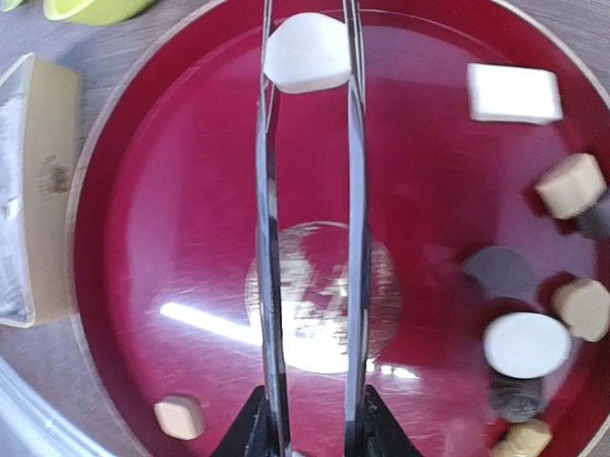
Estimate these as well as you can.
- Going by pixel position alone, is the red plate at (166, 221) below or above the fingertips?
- In the picture, the red plate at (166, 221) is above the fingertips.
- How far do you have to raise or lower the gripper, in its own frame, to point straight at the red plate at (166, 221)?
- Move 24 mm up.
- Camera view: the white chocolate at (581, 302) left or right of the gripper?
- I'm going with right.
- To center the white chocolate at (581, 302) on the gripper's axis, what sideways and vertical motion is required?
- It's 108 mm right and 21 mm up.
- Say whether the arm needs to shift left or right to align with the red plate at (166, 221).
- Pretty sure it's left.
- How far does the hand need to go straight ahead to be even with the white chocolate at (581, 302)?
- 13 mm along the approach axis.
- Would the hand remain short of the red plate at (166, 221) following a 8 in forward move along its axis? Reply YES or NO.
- NO
